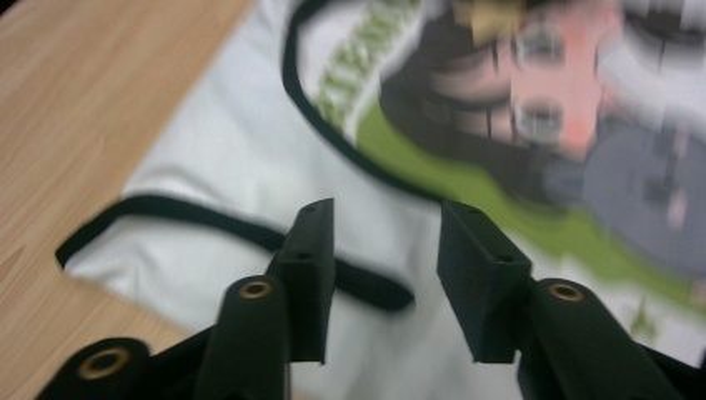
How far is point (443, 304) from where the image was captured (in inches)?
5.45

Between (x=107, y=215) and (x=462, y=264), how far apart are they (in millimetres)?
168

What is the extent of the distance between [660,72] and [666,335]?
4.69 inches

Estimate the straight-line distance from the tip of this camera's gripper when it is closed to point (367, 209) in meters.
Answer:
0.048

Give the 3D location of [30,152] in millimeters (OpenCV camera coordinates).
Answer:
(-196, -29, 219)

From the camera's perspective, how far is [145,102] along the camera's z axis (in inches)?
8.65

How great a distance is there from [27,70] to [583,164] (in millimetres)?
354

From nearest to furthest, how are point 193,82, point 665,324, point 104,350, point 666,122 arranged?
point 104,350 < point 665,324 < point 666,122 < point 193,82

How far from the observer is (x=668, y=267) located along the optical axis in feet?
0.431

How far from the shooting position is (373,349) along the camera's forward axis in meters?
0.136

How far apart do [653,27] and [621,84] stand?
40mm

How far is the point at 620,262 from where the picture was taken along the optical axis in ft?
0.442

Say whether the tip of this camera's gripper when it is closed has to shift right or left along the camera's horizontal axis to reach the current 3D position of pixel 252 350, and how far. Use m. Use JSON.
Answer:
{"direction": "left", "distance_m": 0.025}

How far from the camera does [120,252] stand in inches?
6.50

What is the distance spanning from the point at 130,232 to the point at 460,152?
0.523 ft

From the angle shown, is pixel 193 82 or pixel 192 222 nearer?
pixel 192 222

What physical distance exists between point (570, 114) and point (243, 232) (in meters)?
0.159

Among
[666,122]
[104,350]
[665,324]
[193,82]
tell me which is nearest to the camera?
[104,350]

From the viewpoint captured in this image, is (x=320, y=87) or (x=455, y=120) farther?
(x=320, y=87)

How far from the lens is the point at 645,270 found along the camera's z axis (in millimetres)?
132

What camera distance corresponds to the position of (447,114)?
0.175 meters

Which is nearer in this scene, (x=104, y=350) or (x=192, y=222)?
(x=104, y=350)

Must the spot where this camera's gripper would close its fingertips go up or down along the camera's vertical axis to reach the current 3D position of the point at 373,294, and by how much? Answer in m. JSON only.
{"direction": "down", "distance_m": 0.031}

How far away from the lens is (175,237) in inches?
6.70

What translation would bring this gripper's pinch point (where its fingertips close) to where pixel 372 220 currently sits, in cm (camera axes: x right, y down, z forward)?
(-0.2, 0.3, 4.5)

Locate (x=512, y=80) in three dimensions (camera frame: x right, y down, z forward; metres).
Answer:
(0.079, -0.059, 0.177)

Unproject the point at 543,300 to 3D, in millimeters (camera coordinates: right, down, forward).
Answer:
(35, 18, 64)
